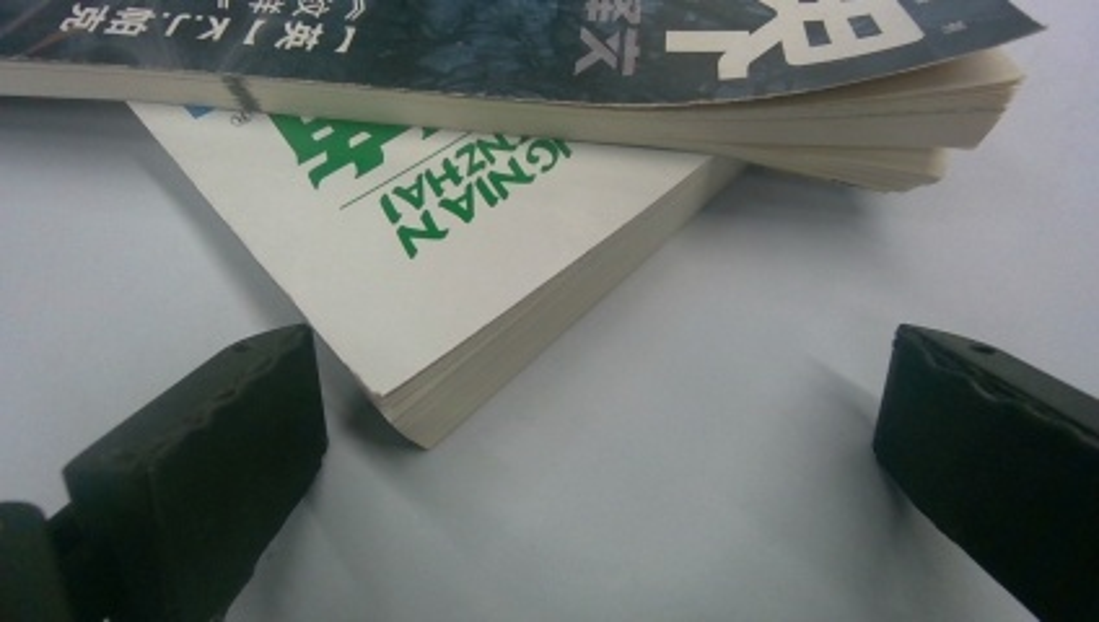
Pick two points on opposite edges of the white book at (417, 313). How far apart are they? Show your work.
True size ~ 5.3 cm
Edges: (407, 435), (434, 131)
Apparent size = sqrt((434 - 407)**2 + (435 - 131)**2) = 305 px
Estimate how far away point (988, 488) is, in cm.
6.6
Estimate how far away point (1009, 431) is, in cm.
6.3
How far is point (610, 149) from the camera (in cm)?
10.1
